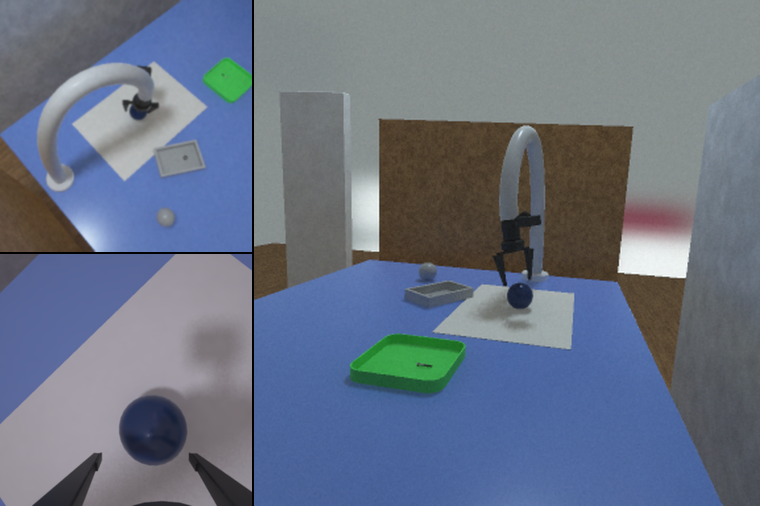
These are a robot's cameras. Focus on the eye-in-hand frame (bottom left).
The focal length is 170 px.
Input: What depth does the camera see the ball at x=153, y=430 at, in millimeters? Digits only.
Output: 139
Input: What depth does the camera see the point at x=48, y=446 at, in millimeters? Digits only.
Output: 224
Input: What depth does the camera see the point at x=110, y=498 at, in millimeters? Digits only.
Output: 203
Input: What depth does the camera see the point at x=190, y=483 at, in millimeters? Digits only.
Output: 189
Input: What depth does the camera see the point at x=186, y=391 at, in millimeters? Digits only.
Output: 202
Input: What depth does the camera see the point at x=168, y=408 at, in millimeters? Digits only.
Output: 150
